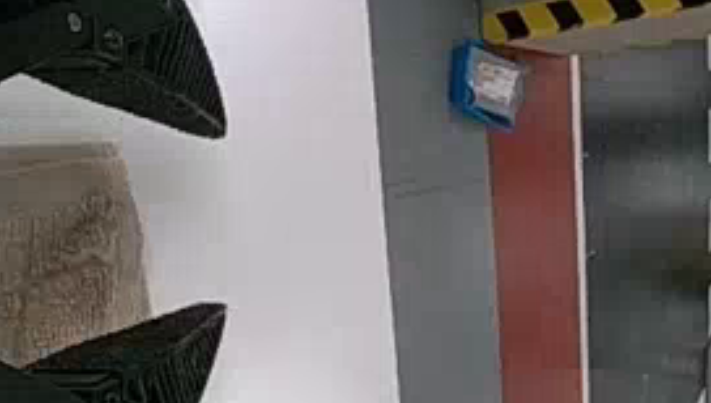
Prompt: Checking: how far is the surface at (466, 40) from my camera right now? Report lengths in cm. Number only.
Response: 191.3

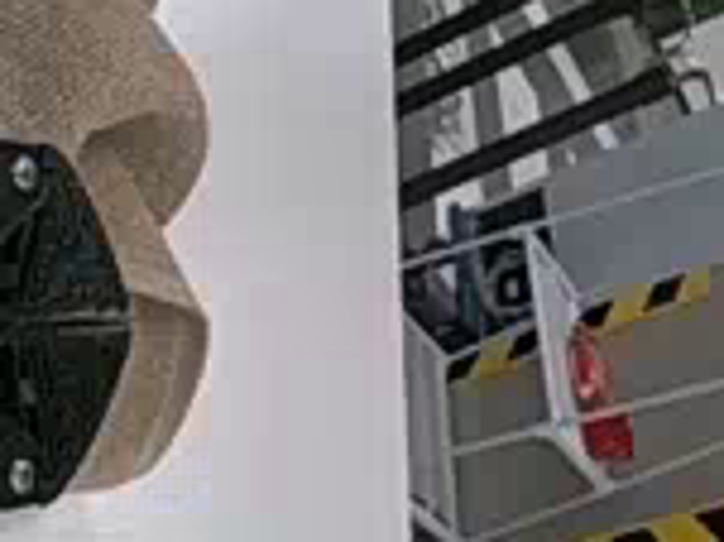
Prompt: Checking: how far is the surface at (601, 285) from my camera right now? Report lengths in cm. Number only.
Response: 257.5

